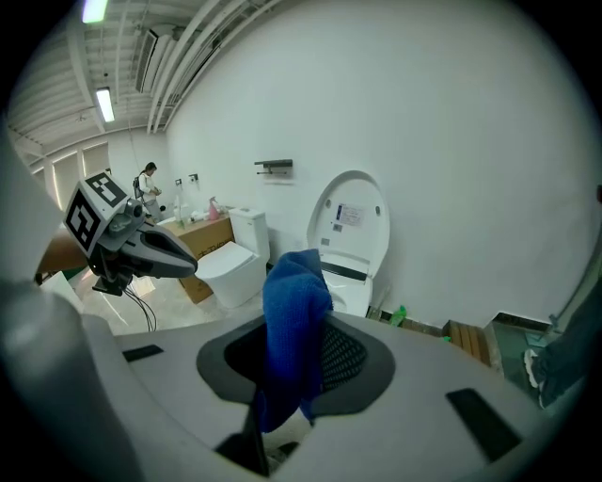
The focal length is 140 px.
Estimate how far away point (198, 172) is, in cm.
178.6
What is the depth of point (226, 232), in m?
1.24
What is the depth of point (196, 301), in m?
1.10
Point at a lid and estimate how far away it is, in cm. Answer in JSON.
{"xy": [350, 225], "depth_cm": 75.7}
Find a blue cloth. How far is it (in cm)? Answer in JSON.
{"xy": [297, 300], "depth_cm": 7.5}
